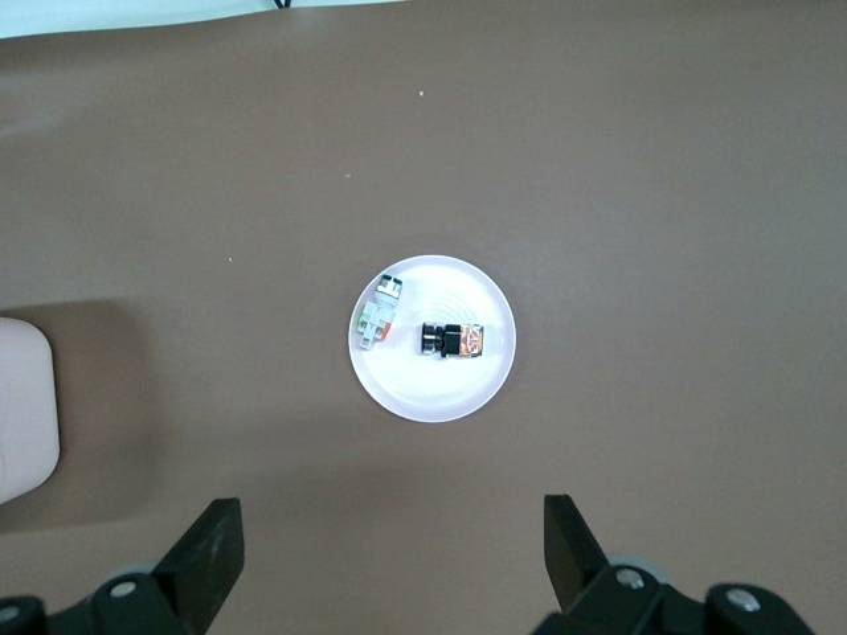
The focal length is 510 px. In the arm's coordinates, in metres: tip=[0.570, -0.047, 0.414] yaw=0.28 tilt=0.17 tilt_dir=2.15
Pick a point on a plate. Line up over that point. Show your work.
Plate: at (430, 389)
Going straight down, the gripper lands at: (433, 390)
Offset right in the image ≈ -0.003 m
Offset up in the image ≈ 0.001 m
Image right, in the arm's axes = (cos(yaw), sin(yaw)) = (cos(0.28), sin(0.28)) = (0.961, 0.276)
Image up, in the arm's axes = (-sin(yaw), cos(yaw)) = (-0.276, 0.961)
Move = offset right × image right + offset up × image up = -0.003 × (0.961, 0.276) + 0.001 × (-0.276, 0.961) = (-0.003, 0.000) m
New position = tip + move = (0.570, -0.047) + (-0.003, 0.000) = (0.567, -0.047) m
Distance to move = √((-0.003)² + 0.000²) = 0.003 m
Lined up to begin with (within 0.02 m)? 0.003 < 0.02, so yes
